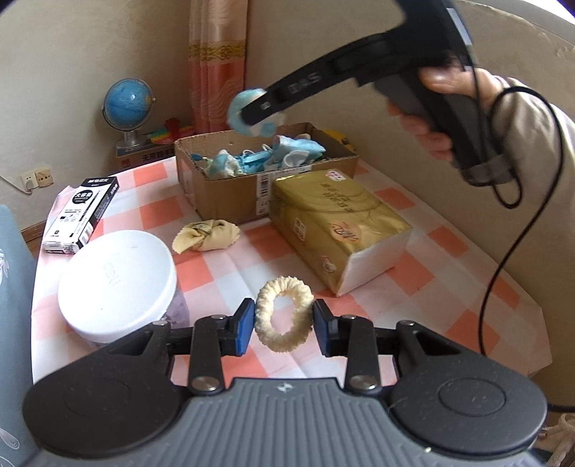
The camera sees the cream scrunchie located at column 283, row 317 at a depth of 231 mm.
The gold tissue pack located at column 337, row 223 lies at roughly 240 mm from the camera.
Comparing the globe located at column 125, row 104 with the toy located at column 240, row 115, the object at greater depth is the globe.
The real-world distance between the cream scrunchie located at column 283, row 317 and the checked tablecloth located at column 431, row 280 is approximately 180 mm.
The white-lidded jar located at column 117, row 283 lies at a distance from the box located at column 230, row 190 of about 156 mm.
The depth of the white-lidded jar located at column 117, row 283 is 157 mm.
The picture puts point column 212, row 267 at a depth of 267 mm.
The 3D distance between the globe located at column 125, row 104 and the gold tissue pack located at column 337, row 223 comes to 951 mm.
